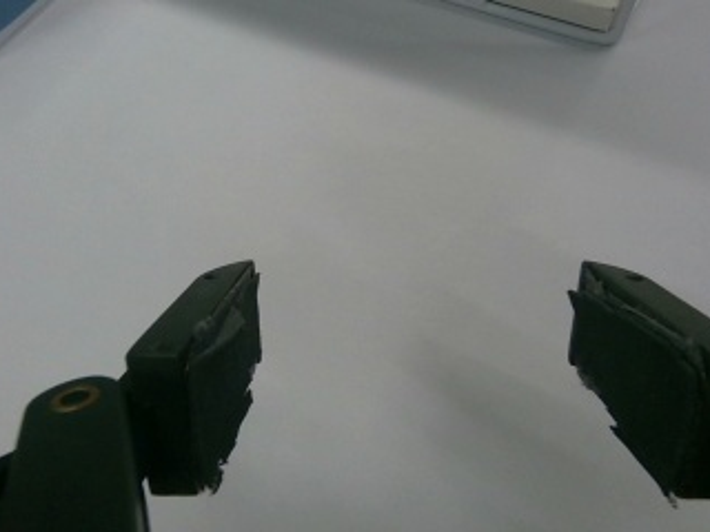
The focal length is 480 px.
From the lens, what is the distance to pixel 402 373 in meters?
0.147

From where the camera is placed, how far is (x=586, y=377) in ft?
0.298

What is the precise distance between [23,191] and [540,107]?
0.208m

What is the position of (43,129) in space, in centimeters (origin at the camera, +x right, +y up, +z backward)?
(-13.5, 5.9, -21.4)

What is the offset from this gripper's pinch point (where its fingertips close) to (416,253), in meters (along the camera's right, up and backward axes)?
(0.007, 0.011, -0.050)

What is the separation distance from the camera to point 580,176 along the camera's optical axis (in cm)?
16.4

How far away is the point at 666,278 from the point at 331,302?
105 millimetres

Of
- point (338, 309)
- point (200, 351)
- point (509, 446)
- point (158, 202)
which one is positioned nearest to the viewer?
point (200, 351)

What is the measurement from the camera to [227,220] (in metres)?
0.180

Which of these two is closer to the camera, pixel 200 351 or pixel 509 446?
pixel 200 351

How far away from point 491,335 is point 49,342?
15.0 cm

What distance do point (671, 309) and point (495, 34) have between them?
160 mm

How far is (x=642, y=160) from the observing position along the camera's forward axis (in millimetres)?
162

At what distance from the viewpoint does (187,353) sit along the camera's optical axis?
6.9cm

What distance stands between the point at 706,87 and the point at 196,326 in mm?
195

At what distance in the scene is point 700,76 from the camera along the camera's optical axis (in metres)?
0.172

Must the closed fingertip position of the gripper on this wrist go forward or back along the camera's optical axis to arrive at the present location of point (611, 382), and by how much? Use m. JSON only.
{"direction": "back", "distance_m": 0.029}

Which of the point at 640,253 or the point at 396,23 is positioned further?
the point at 396,23

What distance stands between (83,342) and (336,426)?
0.094m

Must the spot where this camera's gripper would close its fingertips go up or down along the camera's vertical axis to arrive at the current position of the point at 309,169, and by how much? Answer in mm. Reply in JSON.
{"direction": "up", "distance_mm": 43}

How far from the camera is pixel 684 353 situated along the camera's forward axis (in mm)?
66

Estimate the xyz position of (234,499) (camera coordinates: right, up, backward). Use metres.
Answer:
(-0.035, -0.068, -0.140)

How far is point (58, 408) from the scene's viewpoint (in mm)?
66

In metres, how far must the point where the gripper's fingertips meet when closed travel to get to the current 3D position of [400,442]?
0.052

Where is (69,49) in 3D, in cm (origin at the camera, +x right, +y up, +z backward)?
(-13.5, 10.3, -23.3)

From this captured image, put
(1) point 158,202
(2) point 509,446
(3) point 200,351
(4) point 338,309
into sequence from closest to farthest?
(3) point 200,351
(2) point 509,446
(4) point 338,309
(1) point 158,202

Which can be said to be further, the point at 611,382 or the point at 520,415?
the point at 520,415
